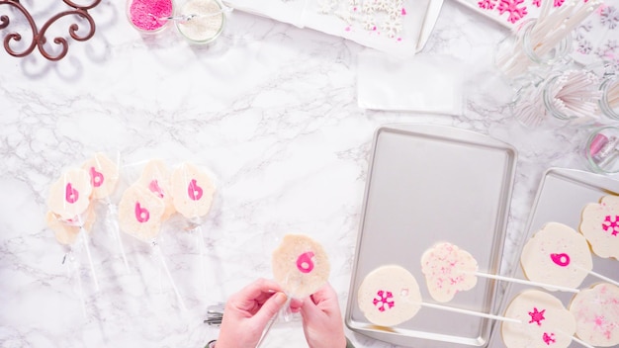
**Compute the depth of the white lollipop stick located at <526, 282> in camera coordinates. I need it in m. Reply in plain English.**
It's roughly 1.19 m from the lens.

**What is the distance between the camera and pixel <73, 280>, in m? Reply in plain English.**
It's 1.23 m away.

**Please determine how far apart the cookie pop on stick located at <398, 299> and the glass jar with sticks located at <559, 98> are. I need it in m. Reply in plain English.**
That's roughly 0.37 m.

